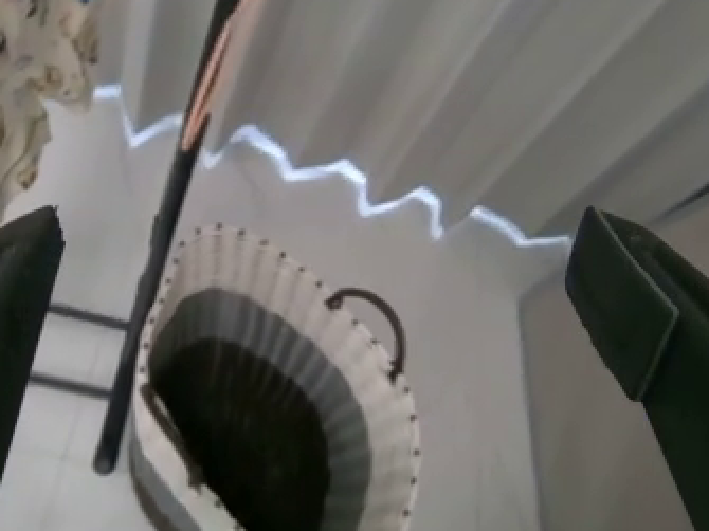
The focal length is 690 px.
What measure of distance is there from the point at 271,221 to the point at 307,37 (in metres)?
0.42

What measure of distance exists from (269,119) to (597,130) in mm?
707

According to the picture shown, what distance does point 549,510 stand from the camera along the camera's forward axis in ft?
4.82

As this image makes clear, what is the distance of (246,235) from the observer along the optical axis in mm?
998

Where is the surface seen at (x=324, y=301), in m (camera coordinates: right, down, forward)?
(-0.046, 0.050, 1.002)

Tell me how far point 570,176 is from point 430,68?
18.17 inches

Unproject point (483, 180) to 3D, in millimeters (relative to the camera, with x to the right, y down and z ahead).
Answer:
(286, -195, 1614)

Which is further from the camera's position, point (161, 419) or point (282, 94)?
point (282, 94)

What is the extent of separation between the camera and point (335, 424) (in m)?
1.15

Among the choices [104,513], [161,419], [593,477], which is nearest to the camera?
[161,419]

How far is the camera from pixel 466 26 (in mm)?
1289

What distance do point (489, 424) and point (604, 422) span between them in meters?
0.23

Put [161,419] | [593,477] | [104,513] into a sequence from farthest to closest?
1. [593,477]
2. [104,513]
3. [161,419]

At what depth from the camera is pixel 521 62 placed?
1.37 meters

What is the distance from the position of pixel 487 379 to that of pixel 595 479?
0.30 metres

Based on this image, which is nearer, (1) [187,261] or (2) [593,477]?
(1) [187,261]

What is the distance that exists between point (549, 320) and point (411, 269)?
32.8 cm

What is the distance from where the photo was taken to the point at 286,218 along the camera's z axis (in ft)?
5.15

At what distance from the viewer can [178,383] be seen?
1197 millimetres

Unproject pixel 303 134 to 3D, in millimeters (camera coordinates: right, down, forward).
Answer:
(-119, -299, 1557)

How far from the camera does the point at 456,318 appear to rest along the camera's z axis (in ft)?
5.34

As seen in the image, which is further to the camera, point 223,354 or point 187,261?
point 223,354

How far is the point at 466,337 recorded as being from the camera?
1616mm
